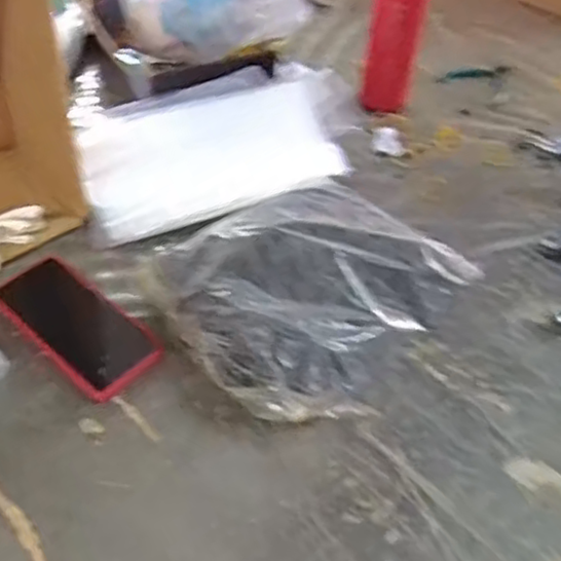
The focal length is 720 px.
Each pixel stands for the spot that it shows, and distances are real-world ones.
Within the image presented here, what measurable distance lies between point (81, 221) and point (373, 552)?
0.43 metres

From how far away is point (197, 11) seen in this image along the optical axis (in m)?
0.88

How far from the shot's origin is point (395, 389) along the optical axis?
25.02 inches

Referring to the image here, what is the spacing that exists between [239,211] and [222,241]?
71mm

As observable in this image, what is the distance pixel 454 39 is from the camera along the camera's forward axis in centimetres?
112.3

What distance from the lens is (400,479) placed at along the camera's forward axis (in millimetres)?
575

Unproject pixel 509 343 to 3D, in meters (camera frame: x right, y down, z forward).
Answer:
(0.210, 0.057, 0.687)

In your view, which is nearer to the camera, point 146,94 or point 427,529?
point 427,529

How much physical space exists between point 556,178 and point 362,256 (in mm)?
324

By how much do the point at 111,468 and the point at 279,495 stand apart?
0.13m

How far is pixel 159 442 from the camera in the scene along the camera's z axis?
0.58 meters

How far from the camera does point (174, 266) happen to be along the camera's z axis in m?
0.65

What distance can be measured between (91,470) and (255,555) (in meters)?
0.14

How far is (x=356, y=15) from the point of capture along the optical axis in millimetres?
1131

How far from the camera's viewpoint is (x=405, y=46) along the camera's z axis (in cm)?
88.1

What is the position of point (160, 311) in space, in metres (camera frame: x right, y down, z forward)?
(-0.108, 0.028, 0.640)

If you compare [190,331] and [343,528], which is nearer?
[343,528]

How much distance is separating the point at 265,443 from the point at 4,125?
1.544 feet

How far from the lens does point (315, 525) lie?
1.782 ft

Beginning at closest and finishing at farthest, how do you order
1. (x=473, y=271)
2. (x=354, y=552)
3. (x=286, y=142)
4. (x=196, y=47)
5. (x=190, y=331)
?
(x=354, y=552)
(x=190, y=331)
(x=473, y=271)
(x=286, y=142)
(x=196, y=47)

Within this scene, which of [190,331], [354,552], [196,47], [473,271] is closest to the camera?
[354,552]

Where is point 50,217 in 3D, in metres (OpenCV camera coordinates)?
(-0.242, -0.067, 0.734)

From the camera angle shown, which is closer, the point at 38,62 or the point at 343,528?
the point at 343,528
